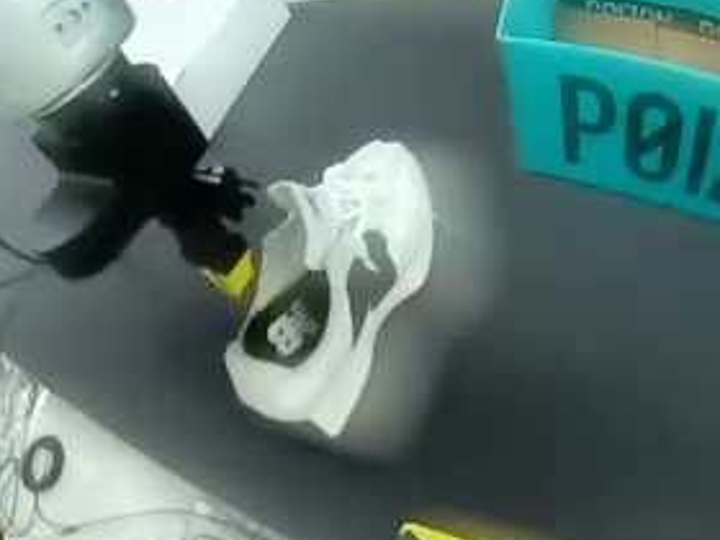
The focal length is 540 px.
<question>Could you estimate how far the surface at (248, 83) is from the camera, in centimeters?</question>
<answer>74.1</answer>
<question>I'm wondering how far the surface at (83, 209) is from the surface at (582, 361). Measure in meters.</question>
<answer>0.379</answer>
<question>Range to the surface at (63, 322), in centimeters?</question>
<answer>62.0</answer>
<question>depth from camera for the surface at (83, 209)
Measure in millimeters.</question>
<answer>260</answer>
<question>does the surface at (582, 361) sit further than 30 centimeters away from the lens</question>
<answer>yes</answer>
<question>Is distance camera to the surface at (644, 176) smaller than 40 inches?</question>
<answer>yes</answer>
